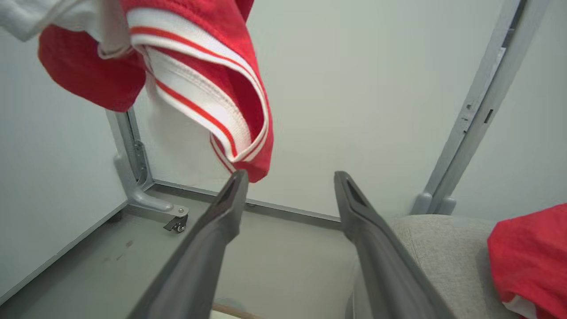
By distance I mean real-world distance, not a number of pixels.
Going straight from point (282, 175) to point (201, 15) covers 61.8 centimeters.
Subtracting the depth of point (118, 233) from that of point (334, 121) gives -9.8 centimeters.
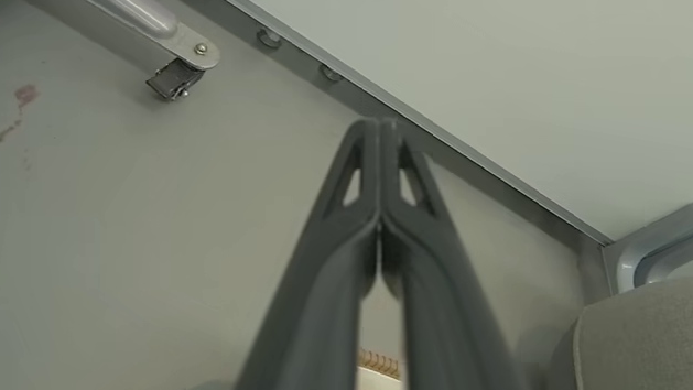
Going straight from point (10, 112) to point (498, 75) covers 56.1 centimeters.
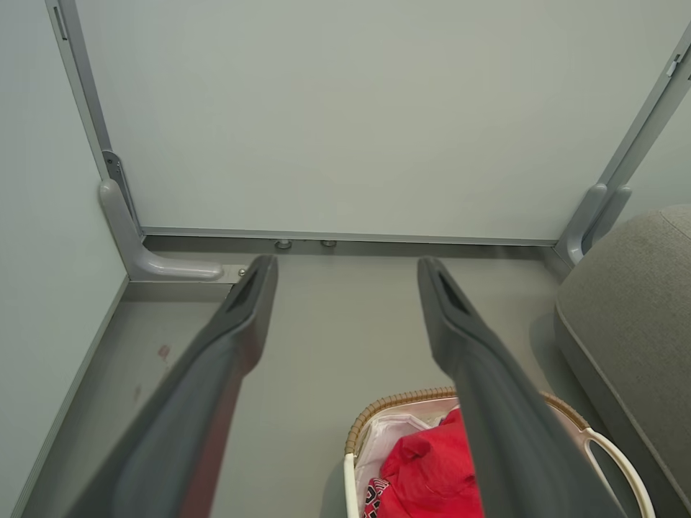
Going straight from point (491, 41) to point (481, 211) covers 33.0 centimeters.
